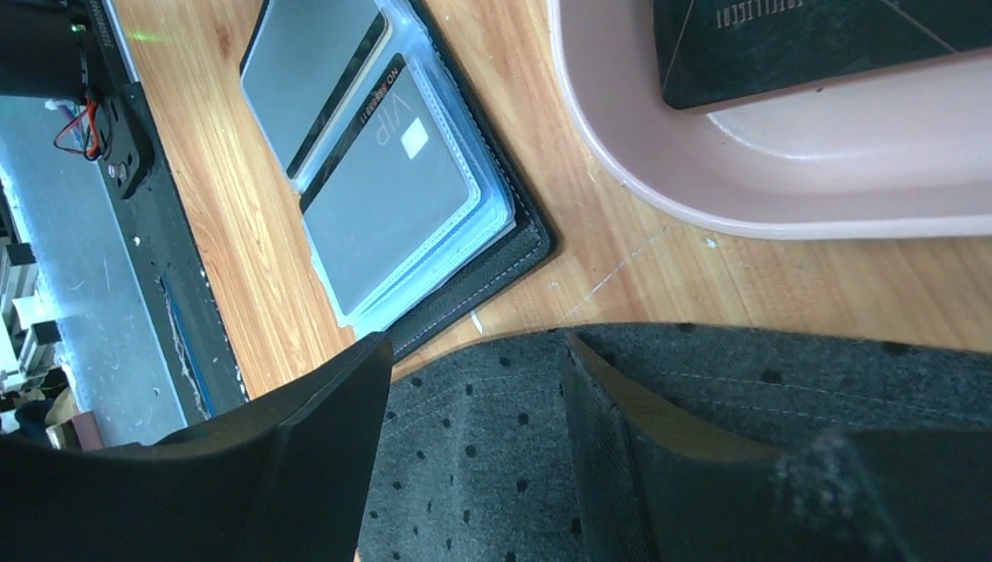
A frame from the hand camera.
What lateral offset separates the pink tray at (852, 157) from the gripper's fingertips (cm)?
right by 7.4
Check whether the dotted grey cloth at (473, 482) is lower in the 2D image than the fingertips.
yes
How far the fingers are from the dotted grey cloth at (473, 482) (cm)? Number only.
6.2
